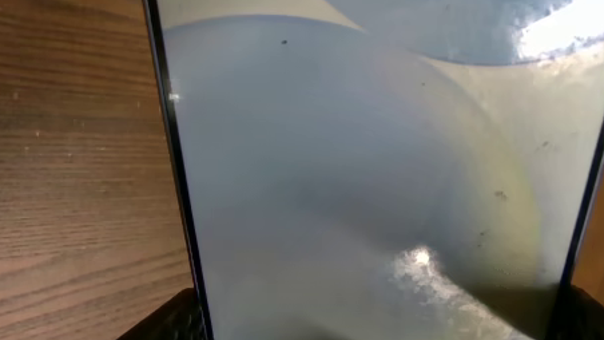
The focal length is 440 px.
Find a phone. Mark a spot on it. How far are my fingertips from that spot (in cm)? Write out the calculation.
Where the fingertips would meet: pixel (359, 314), depth: about 9.5 cm
Phone: pixel (393, 54), depth: about 7.1 cm
Ahead = object depth - fingertip depth = 7.1 - 9.5 = -2.4 cm
Right of the fingertips: about 0.6 cm
Down from the fingertips: about -5.1 cm
Straight-line distance = sqrt(ahead^2 + right^2 + down^2) = sqrt((-2.4)^2 + 0.6^2 + (-5.1)^2) = 5.7 cm
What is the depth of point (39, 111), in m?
0.237
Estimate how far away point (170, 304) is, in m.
0.083
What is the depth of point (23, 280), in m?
0.264
